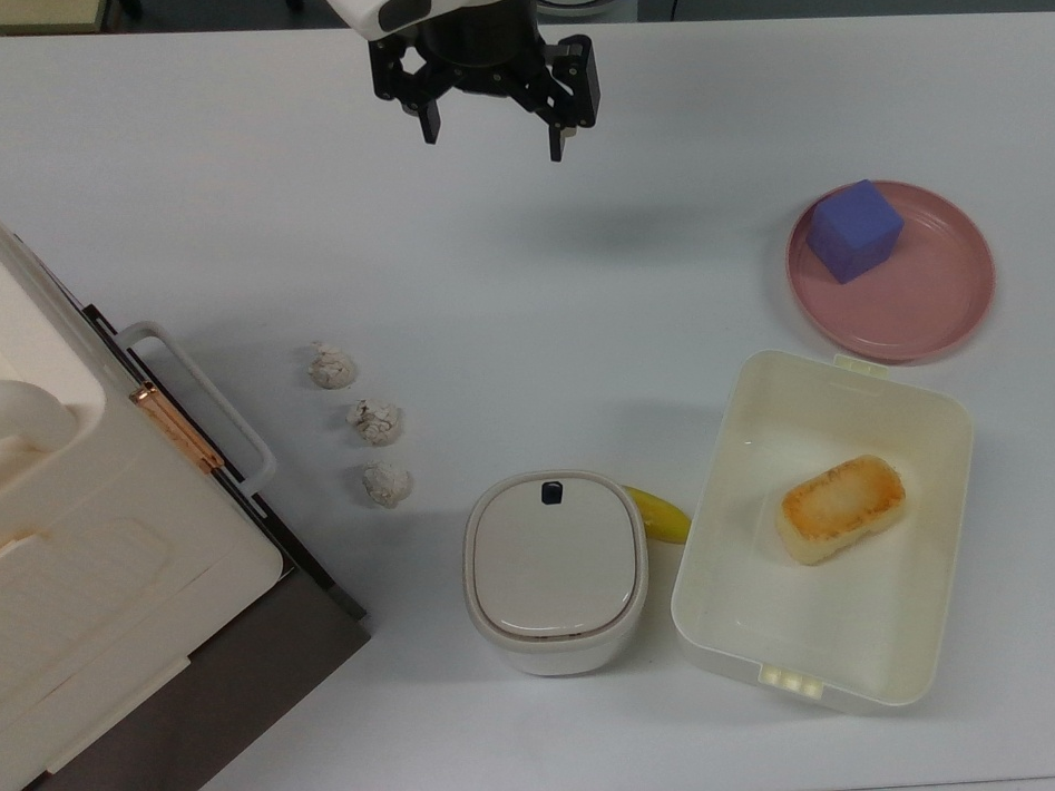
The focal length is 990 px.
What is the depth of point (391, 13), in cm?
54.1
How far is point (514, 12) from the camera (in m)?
0.592
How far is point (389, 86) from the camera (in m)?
0.679
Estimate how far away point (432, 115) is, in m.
0.719
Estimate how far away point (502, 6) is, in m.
0.582
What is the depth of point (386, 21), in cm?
54.3
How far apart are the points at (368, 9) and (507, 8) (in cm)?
8.9
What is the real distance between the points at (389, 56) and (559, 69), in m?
0.112
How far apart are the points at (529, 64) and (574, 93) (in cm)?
3.5
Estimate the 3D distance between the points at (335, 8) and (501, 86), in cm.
13.5
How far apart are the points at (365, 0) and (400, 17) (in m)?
0.022
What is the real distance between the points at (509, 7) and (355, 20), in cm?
9.7
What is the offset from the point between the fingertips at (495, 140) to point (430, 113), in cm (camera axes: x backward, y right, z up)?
2.5, -4.2, 1.4
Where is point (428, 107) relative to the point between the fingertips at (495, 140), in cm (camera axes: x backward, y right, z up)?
3.1, -4.3, 1.6
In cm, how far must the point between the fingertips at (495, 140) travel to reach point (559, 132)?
5.9
